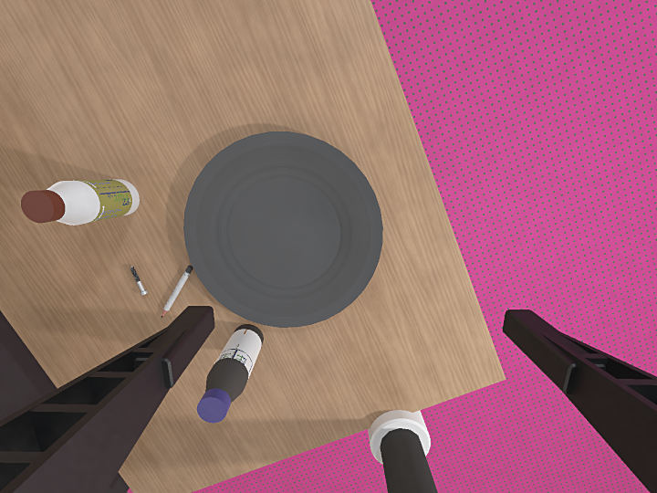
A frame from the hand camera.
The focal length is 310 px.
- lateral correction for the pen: 22.0 cm to the left.
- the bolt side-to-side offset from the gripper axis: 27.2 cm to the left.
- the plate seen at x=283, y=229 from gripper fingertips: 30.5 cm.
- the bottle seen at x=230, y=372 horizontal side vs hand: Left.
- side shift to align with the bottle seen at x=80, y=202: 26.3 cm to the left.
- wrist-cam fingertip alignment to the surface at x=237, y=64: 12.2 cm to the left and 16.6 cm up.
